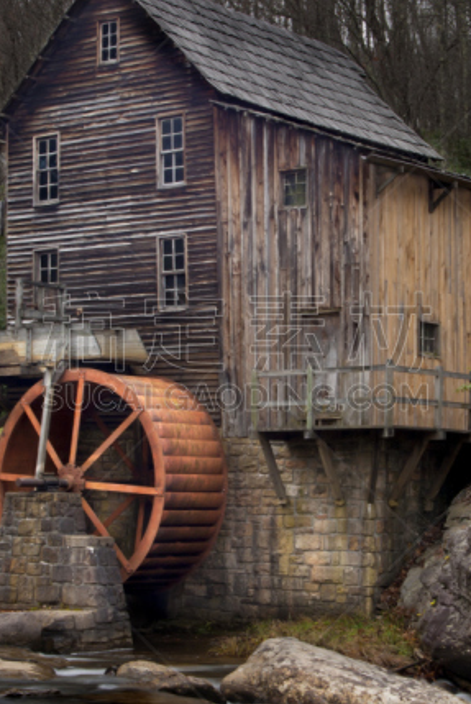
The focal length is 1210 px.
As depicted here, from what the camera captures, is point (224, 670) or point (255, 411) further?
point (255, 411)

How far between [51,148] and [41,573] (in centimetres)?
758

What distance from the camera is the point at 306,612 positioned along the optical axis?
15.9m

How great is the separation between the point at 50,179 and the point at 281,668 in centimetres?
1093

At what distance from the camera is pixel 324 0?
26482mm

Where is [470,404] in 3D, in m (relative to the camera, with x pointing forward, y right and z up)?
(15.94, 3.09, -0.69)

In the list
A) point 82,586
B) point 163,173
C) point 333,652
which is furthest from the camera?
point 163,173

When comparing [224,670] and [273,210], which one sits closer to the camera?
[224,670]

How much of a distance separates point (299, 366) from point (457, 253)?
10.1 feet

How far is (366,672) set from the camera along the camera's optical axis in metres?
11.7

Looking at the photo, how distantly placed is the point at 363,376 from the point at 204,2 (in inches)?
307

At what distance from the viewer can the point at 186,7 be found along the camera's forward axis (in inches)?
771

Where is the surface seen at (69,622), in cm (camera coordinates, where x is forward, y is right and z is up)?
(1506, -206, -337)

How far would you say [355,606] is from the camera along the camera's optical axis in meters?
15.4

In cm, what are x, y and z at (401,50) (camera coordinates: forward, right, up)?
(2664, 364, 663)

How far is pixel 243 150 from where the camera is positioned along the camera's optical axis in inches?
700

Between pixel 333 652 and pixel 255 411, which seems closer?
pixel 333 652

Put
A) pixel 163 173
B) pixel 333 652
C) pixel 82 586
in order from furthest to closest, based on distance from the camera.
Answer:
pixel 163 173 → pixel 82 586 → pixel 333 652

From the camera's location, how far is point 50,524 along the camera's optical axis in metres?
16.1

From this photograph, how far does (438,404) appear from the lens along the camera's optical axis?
15.1m

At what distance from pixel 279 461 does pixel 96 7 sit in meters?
8.19

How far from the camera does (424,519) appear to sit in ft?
53.2

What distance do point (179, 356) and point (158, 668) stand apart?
6220 mm
